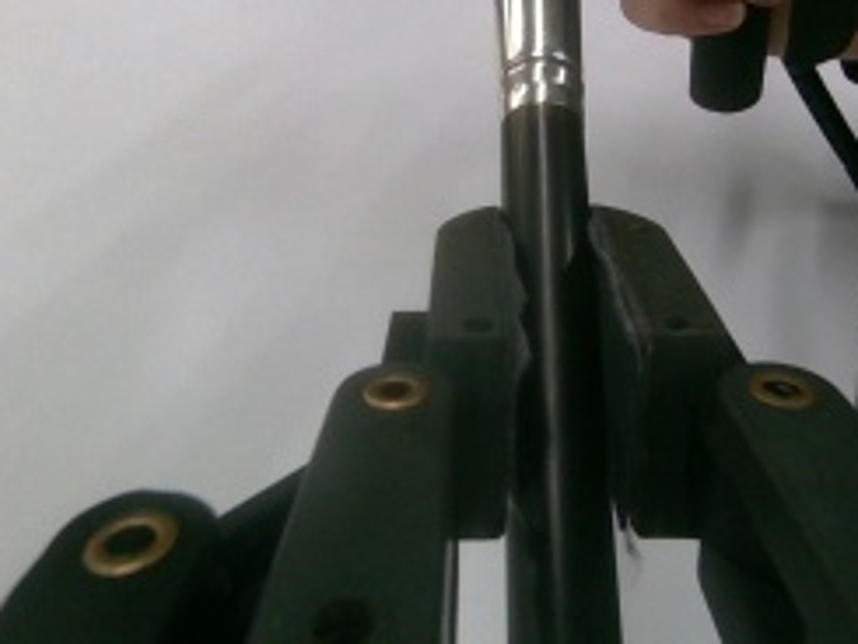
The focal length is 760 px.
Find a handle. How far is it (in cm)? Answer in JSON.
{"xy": [726, 57], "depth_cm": 25.7}
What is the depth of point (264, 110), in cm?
35.9
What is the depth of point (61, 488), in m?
0.210
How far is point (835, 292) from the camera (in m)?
0.317
